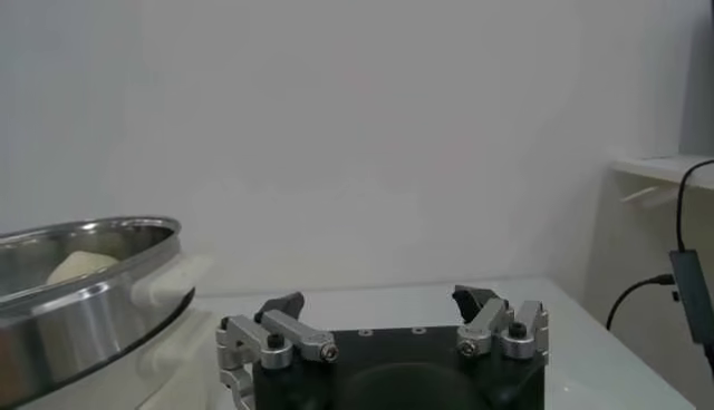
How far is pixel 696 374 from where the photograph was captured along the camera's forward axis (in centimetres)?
69.0

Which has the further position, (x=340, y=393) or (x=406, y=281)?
(x=406, y=281)

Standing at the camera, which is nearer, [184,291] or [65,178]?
[184,291]

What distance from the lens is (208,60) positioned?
636 millimetres

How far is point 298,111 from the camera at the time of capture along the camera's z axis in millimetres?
661

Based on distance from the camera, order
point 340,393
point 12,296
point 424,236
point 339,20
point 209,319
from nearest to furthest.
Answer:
1. point 340,393
2. point 12,296
3. point 209,319
4. point 339,20
5. point 424,236

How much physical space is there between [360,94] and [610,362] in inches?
21.59

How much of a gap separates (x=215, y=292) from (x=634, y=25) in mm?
919

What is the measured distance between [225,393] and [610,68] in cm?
80.1

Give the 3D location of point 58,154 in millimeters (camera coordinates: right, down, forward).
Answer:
(-557, -106, 671)

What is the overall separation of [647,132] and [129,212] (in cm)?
98.5

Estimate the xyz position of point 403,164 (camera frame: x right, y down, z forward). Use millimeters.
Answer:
(81, -88, 687)

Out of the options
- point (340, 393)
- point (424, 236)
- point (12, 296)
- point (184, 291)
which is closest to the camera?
point (340, 393)

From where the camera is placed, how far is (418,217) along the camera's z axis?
71.4cm

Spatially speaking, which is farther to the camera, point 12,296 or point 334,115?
point 334,115

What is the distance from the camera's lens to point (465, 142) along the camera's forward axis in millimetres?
676

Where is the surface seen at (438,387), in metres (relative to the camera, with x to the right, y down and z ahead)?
(0.027, 0.061, 0.127)

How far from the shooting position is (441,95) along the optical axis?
2.146 feet

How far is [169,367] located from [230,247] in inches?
15.86

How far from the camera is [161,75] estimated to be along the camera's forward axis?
641mm

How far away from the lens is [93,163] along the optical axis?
0.677 m

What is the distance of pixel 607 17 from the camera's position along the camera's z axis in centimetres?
62.0
